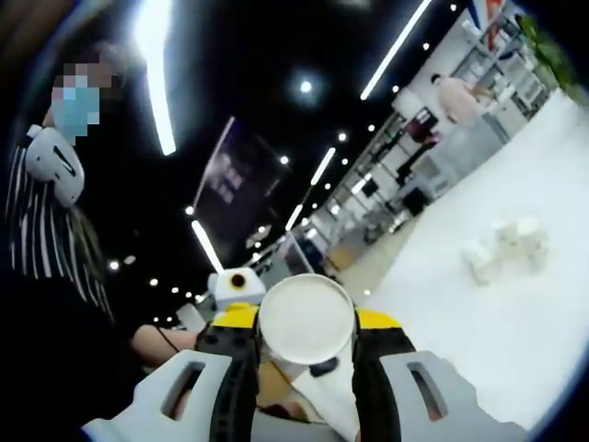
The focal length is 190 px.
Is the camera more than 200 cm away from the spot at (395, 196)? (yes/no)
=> Yes
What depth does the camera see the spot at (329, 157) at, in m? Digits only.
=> 4.710
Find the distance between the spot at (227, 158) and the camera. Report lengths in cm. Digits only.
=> 70.3
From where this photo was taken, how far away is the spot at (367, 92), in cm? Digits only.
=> 295.4
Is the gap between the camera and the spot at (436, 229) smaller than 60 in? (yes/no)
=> Yes
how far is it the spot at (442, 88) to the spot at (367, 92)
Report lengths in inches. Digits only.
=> 74.3
